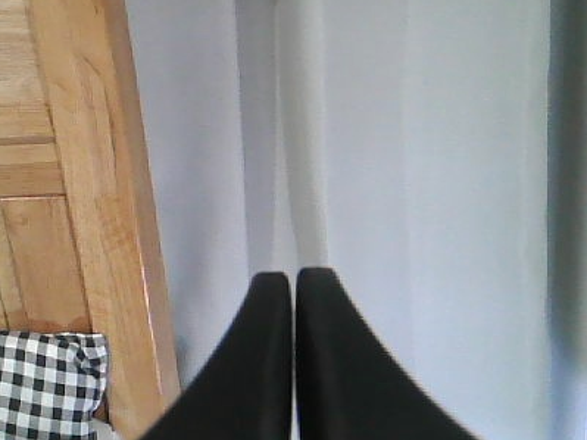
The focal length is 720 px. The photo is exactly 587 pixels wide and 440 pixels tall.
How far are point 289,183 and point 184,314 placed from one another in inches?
7.40

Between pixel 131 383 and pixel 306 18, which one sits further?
pixel 131 383

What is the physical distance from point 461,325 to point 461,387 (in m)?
0.071

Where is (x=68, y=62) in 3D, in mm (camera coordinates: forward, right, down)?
(587, -184, -128)

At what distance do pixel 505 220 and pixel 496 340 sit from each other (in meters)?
0.133

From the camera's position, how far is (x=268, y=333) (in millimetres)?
99

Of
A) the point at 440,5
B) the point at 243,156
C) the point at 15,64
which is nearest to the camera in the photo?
the point at 15,64

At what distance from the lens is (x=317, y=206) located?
699 mm

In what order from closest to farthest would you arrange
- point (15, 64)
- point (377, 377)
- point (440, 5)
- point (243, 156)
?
1. point (377, 377)
2. point (15, 64)
3. point (440, 5)
4. point (243, 156)

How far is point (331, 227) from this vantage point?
2.331 ft

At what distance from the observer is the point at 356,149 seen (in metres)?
0.704

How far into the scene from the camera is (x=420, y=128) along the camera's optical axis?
0.721 metres

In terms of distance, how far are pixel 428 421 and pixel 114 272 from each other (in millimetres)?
621

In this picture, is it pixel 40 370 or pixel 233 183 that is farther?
pixel 233 183

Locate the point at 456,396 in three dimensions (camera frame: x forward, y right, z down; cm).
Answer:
(81.4, 17.4, 18.7)

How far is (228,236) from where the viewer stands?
797 mm

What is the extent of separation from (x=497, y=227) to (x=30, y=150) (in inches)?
17.88

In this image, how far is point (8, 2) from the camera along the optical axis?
0.582 meters

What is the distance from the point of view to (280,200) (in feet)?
2.513

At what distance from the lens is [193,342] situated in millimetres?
811

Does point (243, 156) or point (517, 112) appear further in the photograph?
point (243, 156)

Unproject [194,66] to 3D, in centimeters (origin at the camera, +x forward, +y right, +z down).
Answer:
(73.8, -10.1, -15.7)

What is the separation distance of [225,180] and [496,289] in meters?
0.302
